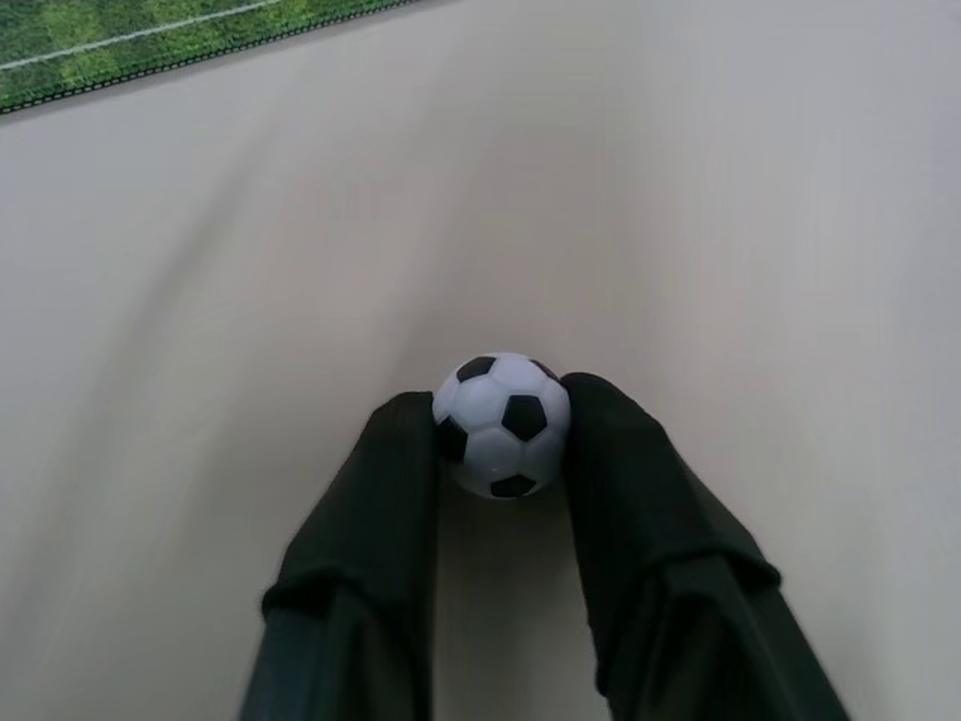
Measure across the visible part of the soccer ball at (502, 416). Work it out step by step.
Real size: about 2.1 cm
Opposite edges: (489, 353), (519, 496)
Apparent size = sqrt((519 - 489)^2 + (496 - 353)^2) = 146 px
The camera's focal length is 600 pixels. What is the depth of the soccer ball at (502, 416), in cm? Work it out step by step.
Distance from the camera = focal length * real size / apparent size = 600 * 2.1 / 146 = 8.6 cm
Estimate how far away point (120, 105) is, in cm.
14.4
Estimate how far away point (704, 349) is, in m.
0.116
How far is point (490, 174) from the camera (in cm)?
13.7
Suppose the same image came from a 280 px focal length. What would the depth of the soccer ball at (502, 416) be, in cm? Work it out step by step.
Distance from the camera = focal length * real size / apparent size = 280 * 2.1 / 146 = 4.0 cm
